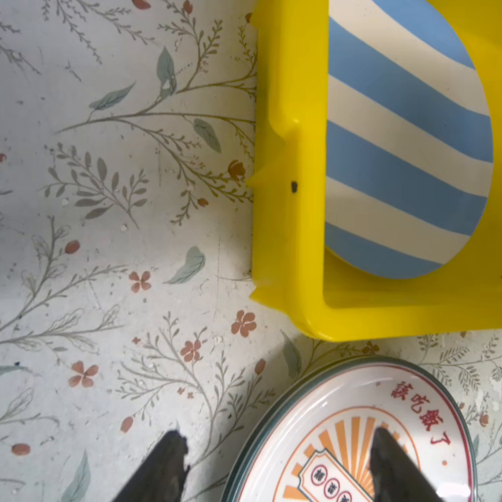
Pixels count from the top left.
Does the extended centerline of the gripper come within 51 mm of the blue-white striped plate at (408, 111)?

Nope.

Compute the distance along the gripper's forward axis from the finger tips to the blue-white striped plate at (408, 111). Measure in mm.

Estimated 213 mm.

